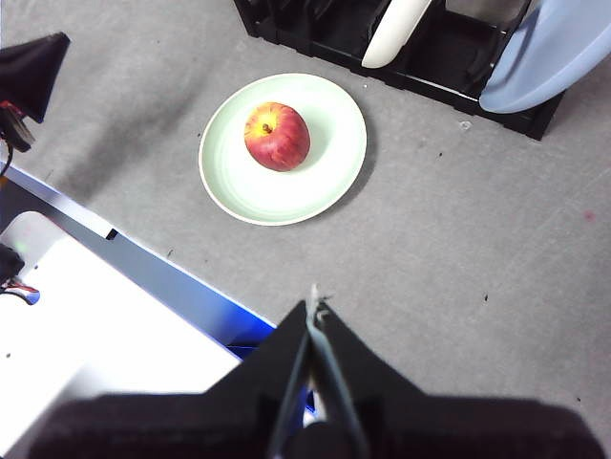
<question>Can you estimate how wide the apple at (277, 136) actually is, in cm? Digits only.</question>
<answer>7.2</answer>
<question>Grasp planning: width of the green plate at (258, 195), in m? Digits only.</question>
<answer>0.199</answer>
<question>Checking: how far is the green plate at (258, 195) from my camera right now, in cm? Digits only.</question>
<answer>50.4</answer>
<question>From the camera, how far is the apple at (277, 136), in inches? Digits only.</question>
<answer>17.8</answer>
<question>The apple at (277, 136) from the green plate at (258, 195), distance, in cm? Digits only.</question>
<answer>8.2</answer>
